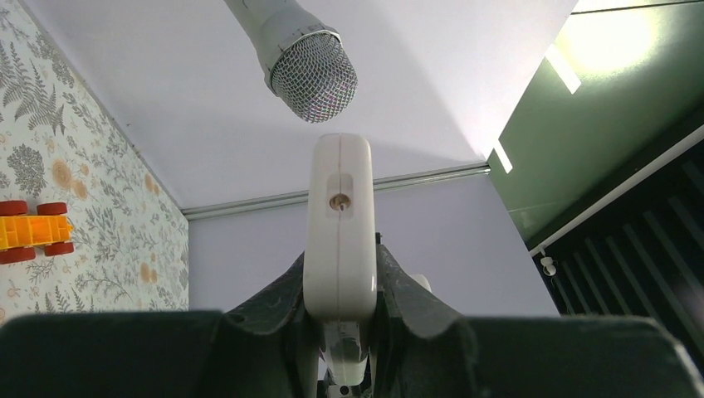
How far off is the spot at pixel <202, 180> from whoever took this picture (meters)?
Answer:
0.917 meters
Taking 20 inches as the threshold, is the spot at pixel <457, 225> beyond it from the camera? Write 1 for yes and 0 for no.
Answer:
1
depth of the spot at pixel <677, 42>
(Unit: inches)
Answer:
58.8 inches
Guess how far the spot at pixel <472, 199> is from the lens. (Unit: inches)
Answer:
43.6 inches
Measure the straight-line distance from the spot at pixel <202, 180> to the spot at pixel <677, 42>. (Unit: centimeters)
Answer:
194.7 centimeters
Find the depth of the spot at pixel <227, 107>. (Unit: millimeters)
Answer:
729 millimeters
